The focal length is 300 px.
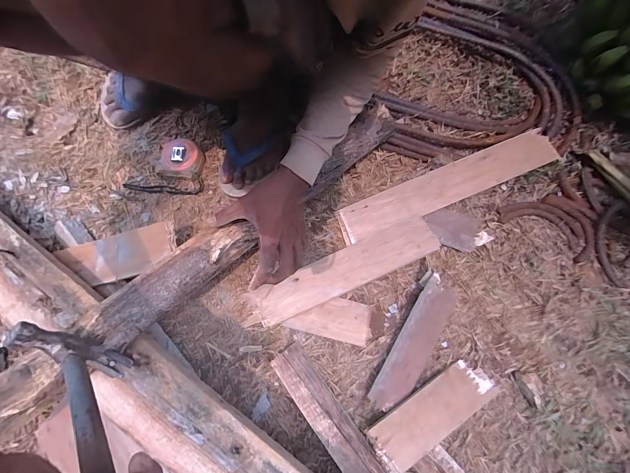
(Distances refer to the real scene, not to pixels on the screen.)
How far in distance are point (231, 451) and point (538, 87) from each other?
0.876 m

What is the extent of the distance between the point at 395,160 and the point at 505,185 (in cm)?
22.6

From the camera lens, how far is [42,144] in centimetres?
62.4

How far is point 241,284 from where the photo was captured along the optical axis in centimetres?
56.5

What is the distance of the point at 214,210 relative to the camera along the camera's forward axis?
59.6 cm

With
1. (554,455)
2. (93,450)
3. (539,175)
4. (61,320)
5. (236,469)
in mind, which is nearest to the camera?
(93,450)

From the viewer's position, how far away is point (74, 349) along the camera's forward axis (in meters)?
0.341

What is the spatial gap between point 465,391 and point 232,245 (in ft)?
1.496

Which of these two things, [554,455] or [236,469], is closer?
[236,469]

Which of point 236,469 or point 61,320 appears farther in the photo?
point 61,320

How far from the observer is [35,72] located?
25.65 inches

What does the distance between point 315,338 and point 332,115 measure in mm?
380

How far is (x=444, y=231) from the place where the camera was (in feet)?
1.869

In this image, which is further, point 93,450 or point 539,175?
point 539,175

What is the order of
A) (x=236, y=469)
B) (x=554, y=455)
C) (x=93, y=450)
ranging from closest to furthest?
1. (x=93, y=450)
2. (x=236, y=469)
3. (x=554, y=455)

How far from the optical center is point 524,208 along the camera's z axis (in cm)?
61.0

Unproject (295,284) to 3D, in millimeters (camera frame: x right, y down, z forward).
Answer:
(-35, 88, 546)

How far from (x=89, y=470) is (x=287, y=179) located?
1.093 ft

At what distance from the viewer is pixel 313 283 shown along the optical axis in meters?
0.544

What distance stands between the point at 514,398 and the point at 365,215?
16.16 inches

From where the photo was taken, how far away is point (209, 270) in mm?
448

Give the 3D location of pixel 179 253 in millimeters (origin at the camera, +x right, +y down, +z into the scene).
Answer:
(-196, 25, 435)

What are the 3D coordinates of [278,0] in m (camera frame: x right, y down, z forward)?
(-0.028, -0.180, 0.229)
